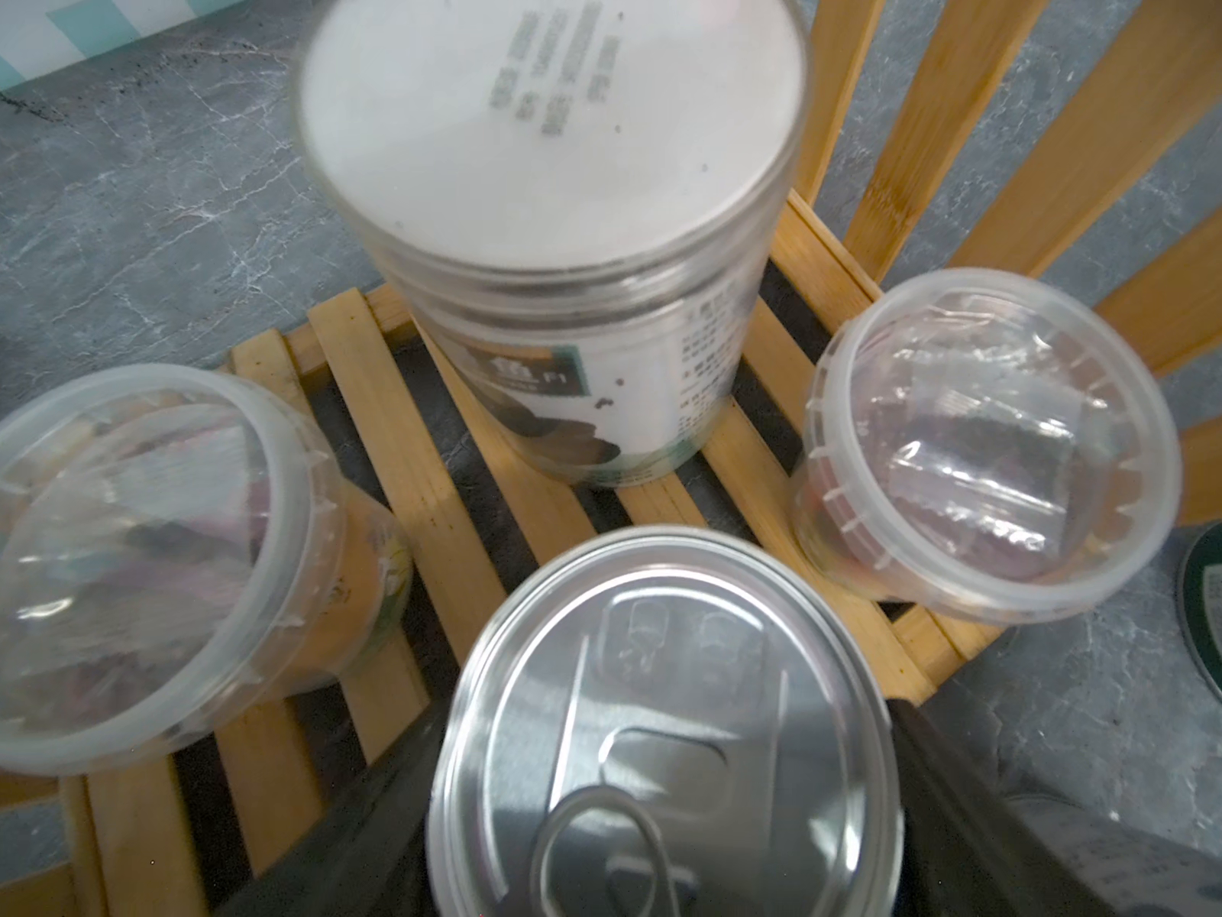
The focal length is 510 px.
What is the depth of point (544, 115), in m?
0.081
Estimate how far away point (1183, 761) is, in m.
0.159
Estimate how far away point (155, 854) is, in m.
0.130
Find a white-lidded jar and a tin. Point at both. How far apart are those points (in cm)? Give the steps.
White-lidded jar: at (987, 482), depth ≈ 10.1 cm
Tin: at (666, 772), depth ≈ 8.3 cm
Difference in the image plane ≈ 7.7 cm
Depth difference = 10.1 − 8.3 = 1.8 cm
Straight-line distance = √(difference in the image plane² + depth difference²) = √(7.7² + 1.8²) = 7.9 cm
